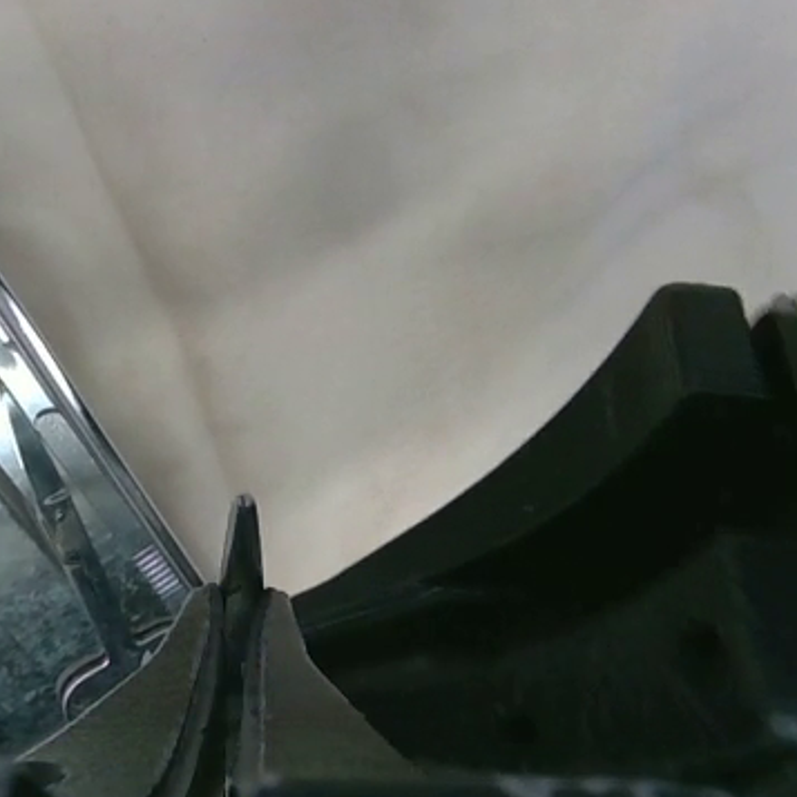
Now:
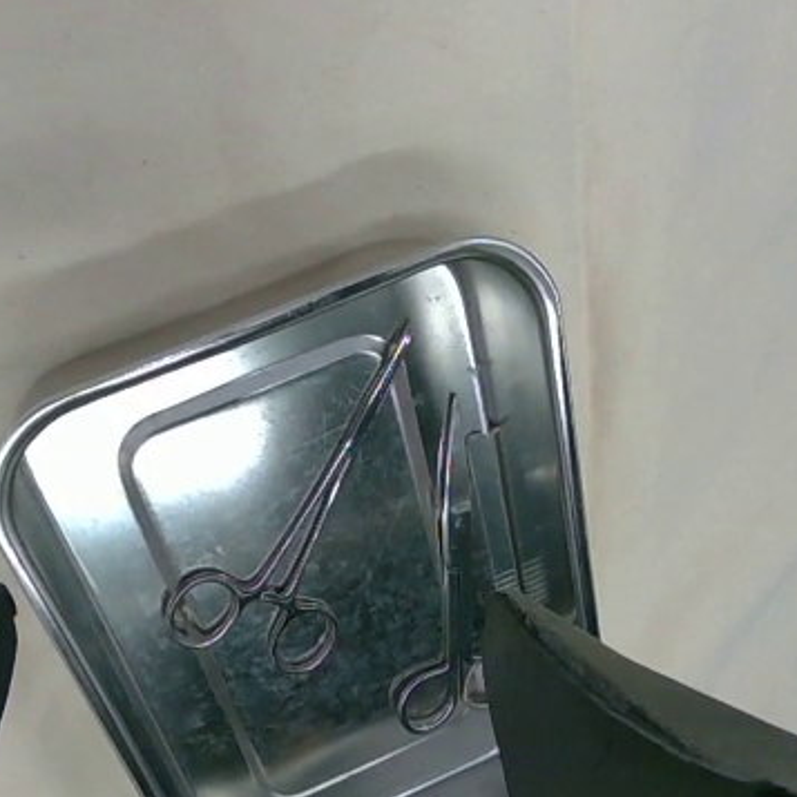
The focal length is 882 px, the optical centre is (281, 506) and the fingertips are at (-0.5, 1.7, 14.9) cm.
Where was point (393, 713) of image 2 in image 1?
[62, 716]
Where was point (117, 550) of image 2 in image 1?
out of view
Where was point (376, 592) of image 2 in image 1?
out of view
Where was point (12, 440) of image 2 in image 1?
out of view
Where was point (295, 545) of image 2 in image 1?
out of view
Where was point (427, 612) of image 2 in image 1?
[61, 611]
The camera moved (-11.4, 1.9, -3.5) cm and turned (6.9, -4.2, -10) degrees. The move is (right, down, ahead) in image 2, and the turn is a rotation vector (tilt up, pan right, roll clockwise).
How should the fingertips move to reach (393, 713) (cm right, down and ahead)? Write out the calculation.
In image 1: (62, 716)
Lens distortion: small
Corrected for the turn = (62, 716) rotated by (-6.9, 4.2, 10) degrees = (80, 790)
Parallax in x = 80 − 393 = -313 px
Pixels from centre = 80 − 281 = -201 px
Depth = (focal length × move right − pixels from centre × move ahead) / parallax = (882 × (-11.4) − (-201) × (-3.5)) / (-313) = (-10054.8 − 703.5) / (-313) = -10758.3 / (-313) = 34.4 cm
Right of the camera = (x − centre x) × depth / focal length = (393 − 281) × 34.4 / 882 = 4.4 cm
Down from the camera = (y − centre y) × depth / focal length = (713 − 506) × 34.4 / 882 = 8.1 cm
Offset = (right, down, depth) − fingertips = (4.4, 8.1, 34.4) − (-0.5, 1.7, 14.9) = (4.9, 6.4, 19.5) cm
Is that point where the fingertips would close? no
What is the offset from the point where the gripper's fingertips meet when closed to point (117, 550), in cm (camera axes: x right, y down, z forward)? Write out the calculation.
In image 1: out of view, so can't triangulate
Estimated depth ≈ 27.8 cm
Right of the camera = (x − centre x) × depth / focal length = (117 − 281) × 27.8 / 882 = -5.2 cm
Down from the camera = (y − centre y) × depth / focal length = (550 − 506) × 27.8 / 882 = 1.4 cm
Offset = (right, down, depth) − fingertips = (-5.2, 1.4, 27.8) − (-0.5, 1.7, 14.9) = (-4.7, -0.3, 12.9) cm
Is that point where the fingertips would close? no
